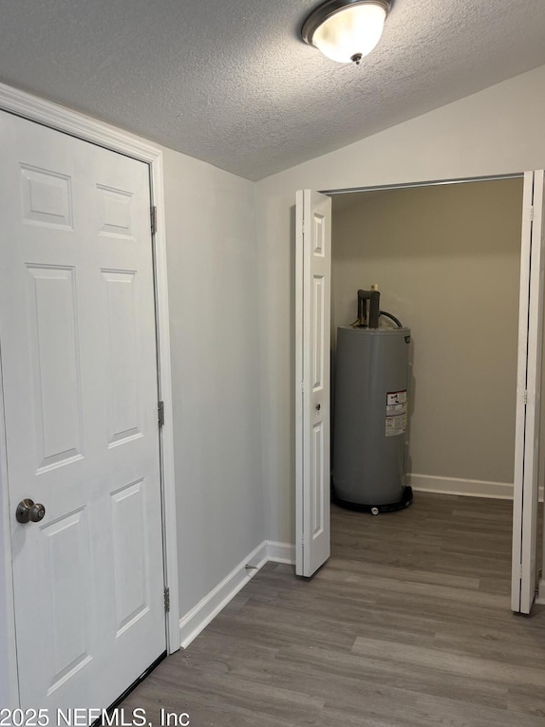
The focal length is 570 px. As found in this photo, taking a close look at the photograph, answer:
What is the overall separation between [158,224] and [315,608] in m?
1.98

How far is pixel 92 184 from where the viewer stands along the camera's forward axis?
6.43 ft

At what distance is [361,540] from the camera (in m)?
3.64

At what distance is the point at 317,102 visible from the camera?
7.55ft

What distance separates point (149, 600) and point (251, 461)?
103 cm

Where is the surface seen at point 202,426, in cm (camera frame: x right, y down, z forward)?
(-33, 30, 269)

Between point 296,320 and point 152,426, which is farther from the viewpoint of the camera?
point 296,320

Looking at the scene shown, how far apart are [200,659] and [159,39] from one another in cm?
234

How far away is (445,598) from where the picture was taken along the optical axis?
2.93m

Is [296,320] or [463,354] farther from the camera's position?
[463,354]

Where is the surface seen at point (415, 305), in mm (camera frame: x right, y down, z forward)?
(1127, -461, 4445)

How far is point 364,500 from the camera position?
4122 mm

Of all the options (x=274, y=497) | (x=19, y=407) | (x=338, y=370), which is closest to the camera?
(x=19, y=407)

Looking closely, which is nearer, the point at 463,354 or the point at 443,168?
the point at 443,168

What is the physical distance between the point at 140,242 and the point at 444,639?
218 cm

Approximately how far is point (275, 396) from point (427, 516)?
1.60 m

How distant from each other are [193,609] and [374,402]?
1.96 m

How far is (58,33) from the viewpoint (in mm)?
1421

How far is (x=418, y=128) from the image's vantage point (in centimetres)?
280

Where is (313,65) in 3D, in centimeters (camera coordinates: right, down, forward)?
(15, -105, 197)

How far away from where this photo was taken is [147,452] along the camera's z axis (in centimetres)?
231

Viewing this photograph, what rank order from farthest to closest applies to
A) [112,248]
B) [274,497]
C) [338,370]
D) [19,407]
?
[338,370], [274,497], [112,248], [19,407]

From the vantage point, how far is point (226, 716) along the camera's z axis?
6.98ft
